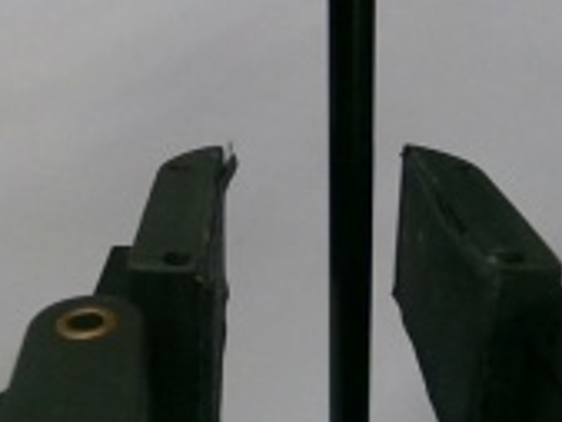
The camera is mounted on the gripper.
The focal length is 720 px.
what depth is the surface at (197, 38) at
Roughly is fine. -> approximately 31 cm
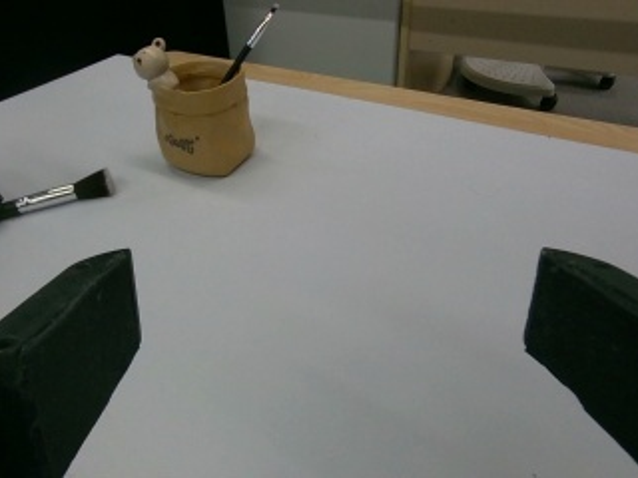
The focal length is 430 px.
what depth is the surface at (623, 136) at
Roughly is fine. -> approximately 43 cm
